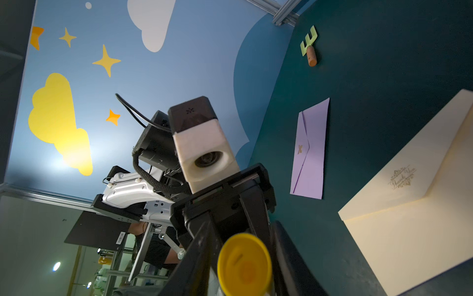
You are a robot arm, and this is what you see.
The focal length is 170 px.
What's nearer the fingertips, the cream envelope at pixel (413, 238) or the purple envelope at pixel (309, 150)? The cream envelope.
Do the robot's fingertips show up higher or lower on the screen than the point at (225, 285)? Higher.
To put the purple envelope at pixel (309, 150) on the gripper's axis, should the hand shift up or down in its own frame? Down.
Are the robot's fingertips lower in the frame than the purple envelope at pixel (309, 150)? Yes.
